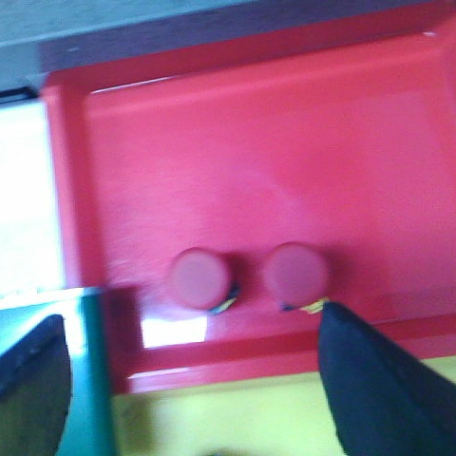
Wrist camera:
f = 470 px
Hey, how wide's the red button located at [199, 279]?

0.037 metres

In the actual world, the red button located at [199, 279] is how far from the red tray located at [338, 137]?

0.166 metres

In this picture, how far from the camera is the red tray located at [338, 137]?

0.355 metres

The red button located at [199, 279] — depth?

0.274 metres

